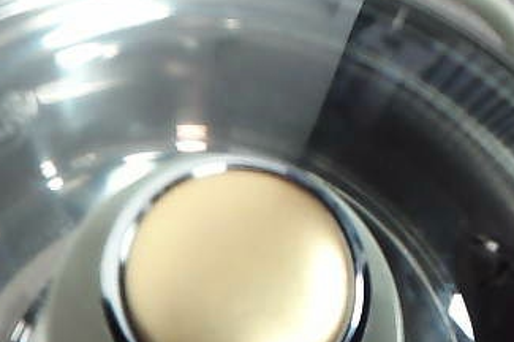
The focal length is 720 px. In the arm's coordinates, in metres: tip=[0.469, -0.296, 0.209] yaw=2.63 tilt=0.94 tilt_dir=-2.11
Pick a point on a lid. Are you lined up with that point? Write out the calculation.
Lid: pixel (173, 250)
Where the gripper would land if lowered straight down: (213, 252)
Gap right in the image ≈ -0.007 m
Gap up in the image ≈ -0.002 m
Image right, in the arm's axes = (cos(yaw), sin(yaw)) = (cos(2.63), sin(2.63)) = (-0.872, 0.490)
Image up, in the arm's axes = (-sin(yaw), cos(yaw)) = (-0.490, -0.872)
Move = gap right · image right + gap up · image up = -0.007 · (-0.872, 0.490) + (-0.002) · (-0.490, -0.872) = (0.007, -0.002) m
New position = tip + move = (0.469, -0.296) + (0.007, -0.002) = (0.476, -0.298) m
Length of the move = √(0.007² + (-0.002)²) = 0.007 m
Lined up (within 0.02 m)? 0.007 < 0.02, so yes
